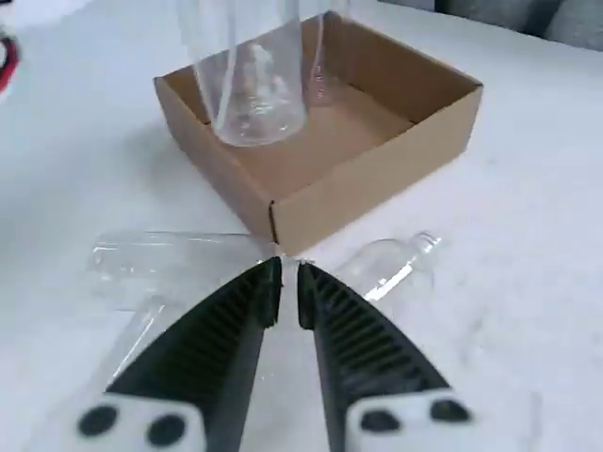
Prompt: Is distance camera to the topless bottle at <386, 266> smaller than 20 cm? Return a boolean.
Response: false

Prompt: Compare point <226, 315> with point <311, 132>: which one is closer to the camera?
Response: point <226, 315>

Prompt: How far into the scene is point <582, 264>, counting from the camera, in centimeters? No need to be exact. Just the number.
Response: 23

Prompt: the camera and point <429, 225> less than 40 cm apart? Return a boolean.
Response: true

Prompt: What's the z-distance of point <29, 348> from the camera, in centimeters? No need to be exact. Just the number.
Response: 23

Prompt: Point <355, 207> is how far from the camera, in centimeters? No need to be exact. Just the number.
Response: 25

